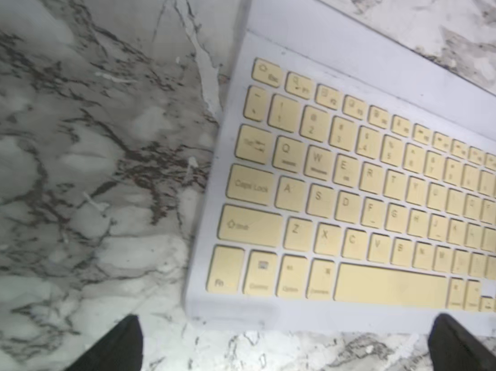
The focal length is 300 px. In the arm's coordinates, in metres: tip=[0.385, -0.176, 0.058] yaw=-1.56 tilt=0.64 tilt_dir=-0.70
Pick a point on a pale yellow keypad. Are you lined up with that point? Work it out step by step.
Pale yellow keypad: at (258, 96)
Going straight down, the gripper lands at: (237, 279)
Offset right in the image ≈ 0.011 m
Offset up in the image ≈ 0.078 m
Image right, in the arm's axes = (cos(yaw), sin(yaw)) = (cos(-1.56), sin(-1.56)) = (0.011, -1.000)
Image up, in the arm's axes = (-sin(yaw), cos(yaw)) = (1.000, 0.011)
Move = offset right × image right + offset up × image up = 0.011 × (0.011, -1.000) + 0.078 × (1.000, 0.011) = (0.078, -0.010) m
Target = tip + move = (0.385, -0.176) + (0.078, -0.010) = (0.463, -0.186) m
Length of the move = √(0.078² + (-0.010)²) = 0.079 m
Lined up (within 0.02 m)? 0.079 ≥ 0.02, so no
